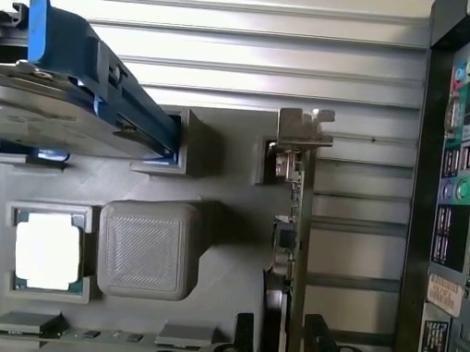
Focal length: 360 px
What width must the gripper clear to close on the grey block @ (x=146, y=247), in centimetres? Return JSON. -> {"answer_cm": 3.0}
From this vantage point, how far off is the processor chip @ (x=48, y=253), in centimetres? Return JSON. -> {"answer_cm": 23.5}
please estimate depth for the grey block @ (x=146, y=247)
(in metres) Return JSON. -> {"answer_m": 0.106}
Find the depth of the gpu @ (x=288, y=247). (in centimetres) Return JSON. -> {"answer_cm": 17.7}
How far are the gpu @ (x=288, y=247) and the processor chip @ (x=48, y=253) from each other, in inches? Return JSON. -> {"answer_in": 6.4}
